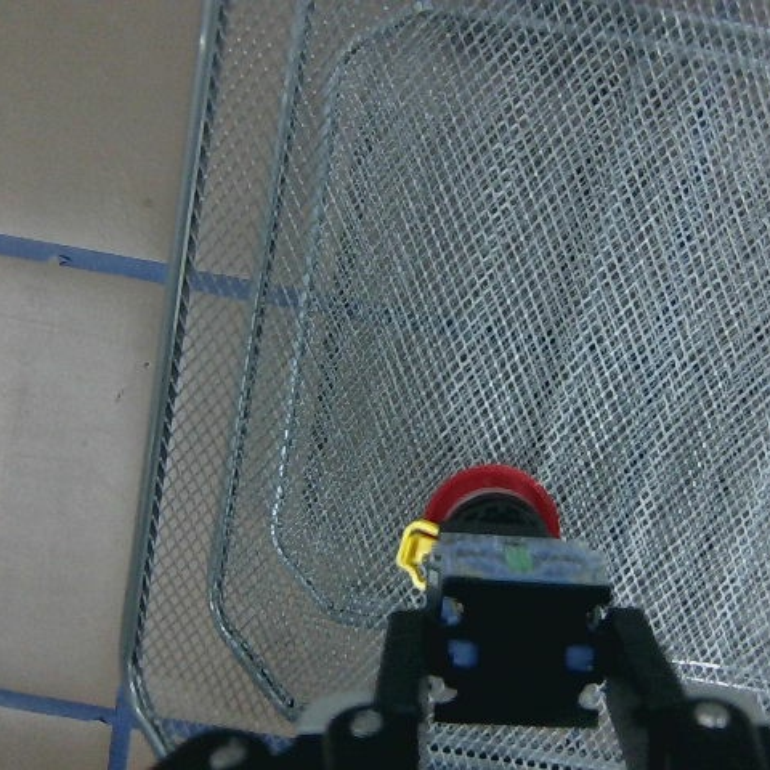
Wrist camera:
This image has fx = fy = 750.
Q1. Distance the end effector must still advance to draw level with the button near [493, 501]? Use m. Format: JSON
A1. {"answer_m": 0.037}

